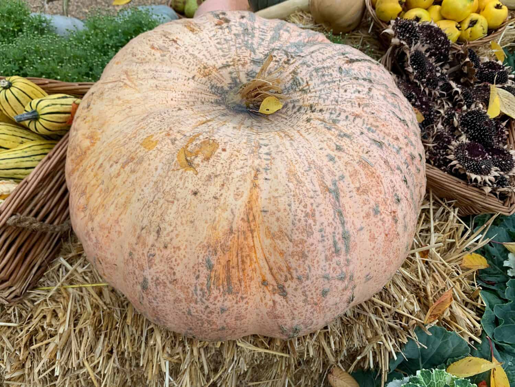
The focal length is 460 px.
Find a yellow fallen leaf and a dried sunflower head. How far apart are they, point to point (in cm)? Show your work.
Yellow fallen leaf: at (470, 367), depth: about 83.1 cm
Dried sunflower head: at (472, 162), depth: about 98.7 cm
Difference in the image plane: about 39.1 cm
Depth difference = 98.7 - 83.1 = 15.6 cm
Total distance = sqrt(difference in the image plane^2 + depth difference^2) = sqrt(39.1^2 + 15.6^2) = 42.1 cm
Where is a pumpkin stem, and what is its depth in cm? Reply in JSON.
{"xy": [258, 88], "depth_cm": 74.8}
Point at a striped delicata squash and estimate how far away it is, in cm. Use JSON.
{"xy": [49, 114], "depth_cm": 93.2}
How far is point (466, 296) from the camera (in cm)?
96.4
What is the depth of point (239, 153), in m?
0.69
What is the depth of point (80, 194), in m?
0.74
